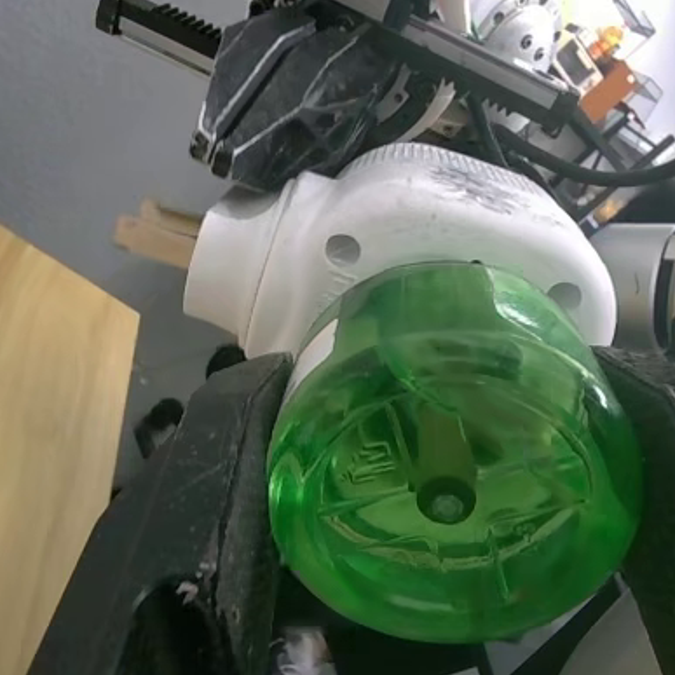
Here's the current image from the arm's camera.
For the green translucent bottle at pixel (454, 459), the width is 4 centimetres.
Looking through the camera, the green translucent bottle at pixel (454, 459) is about 8 centimetres away.
